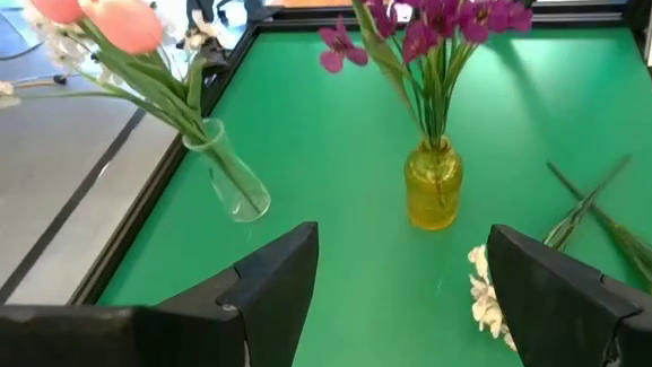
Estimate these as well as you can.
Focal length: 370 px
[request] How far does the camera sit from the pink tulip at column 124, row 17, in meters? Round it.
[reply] 0.22m
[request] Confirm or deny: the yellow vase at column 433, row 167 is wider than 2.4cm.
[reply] Yep
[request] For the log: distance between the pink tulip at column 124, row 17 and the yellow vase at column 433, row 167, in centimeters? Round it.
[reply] 28cm
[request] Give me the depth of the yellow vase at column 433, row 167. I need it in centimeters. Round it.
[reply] 37cm
